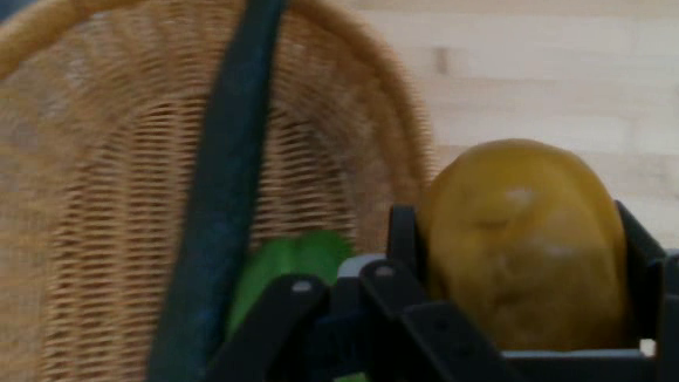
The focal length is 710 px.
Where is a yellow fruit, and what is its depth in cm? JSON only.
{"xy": [521, 231], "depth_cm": 14.6}
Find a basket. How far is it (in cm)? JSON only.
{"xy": [110, 61], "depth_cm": 42.4}
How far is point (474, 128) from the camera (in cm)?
43.4
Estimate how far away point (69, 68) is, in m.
0.41
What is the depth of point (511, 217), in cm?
14.9
